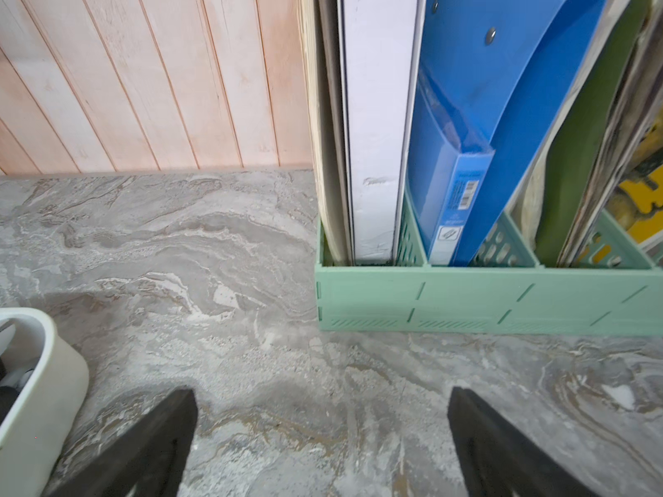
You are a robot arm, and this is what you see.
Compute the depth of the mint-green file organizer at (502, 300) in camera coordinates. Report lengths in centimetres. Digits only.
23.0
Please tell me whether the spot at (386, 15) or the box at (49, 366) is farther from the camera.
box at (49, 366)
I'm trying to figure out if the spot at (491, 235) or the spot at (634, 36) is closer to the camera. Which?
spot at (634, 36)
